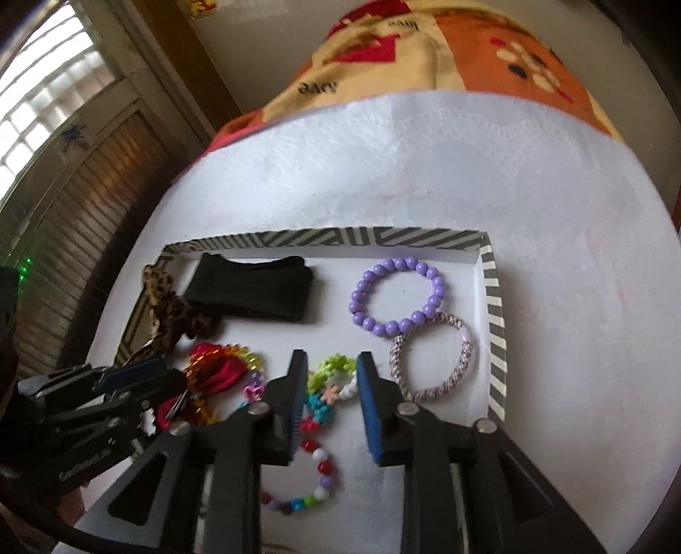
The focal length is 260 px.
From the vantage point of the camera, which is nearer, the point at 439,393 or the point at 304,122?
the point at 439,393

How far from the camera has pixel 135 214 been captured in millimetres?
437

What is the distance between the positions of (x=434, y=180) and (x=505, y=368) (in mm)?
163

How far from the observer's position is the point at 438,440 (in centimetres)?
6.2

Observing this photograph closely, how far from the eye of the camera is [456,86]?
0.19 meters

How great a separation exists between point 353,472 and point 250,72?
77.4 cm

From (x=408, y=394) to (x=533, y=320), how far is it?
106mm

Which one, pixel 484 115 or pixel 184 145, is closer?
pixel 484 115

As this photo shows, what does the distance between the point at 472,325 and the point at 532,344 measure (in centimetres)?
4.9

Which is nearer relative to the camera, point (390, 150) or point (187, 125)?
point (390, 150)

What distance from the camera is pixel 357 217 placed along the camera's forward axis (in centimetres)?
22.1

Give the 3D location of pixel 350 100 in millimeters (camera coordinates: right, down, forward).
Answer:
(25, -219, 241)

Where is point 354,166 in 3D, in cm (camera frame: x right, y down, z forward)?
(2.4, -11.8, 22.7)

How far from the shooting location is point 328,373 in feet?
0.53

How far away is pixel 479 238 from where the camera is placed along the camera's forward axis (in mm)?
155

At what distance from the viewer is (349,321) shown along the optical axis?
0.615ft

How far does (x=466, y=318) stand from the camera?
0.16m
